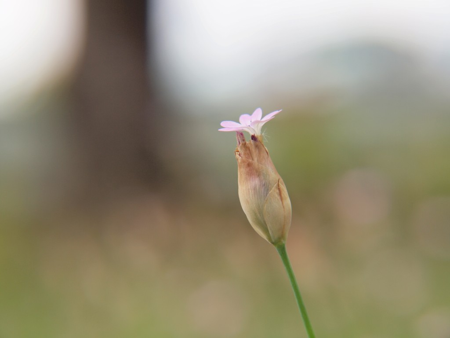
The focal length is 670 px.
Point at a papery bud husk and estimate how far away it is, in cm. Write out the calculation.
Position in the image: (262, 191)
Opposite edges: (242, 133), (278, 243)
Span in the image = sqrt((278 - 242)^2 + (243 - 133)^2) = 116 px
Actual span ≈ 1.3 cm
Distance from the camera = focal length * actual span / span in the image = 670 * 1.3 / 116 = 7.5 cm
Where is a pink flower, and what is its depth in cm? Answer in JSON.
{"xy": [248, 123], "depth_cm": 7.7}
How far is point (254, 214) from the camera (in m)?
0.078
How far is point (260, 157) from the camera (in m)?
0.078
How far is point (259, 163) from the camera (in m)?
0.078
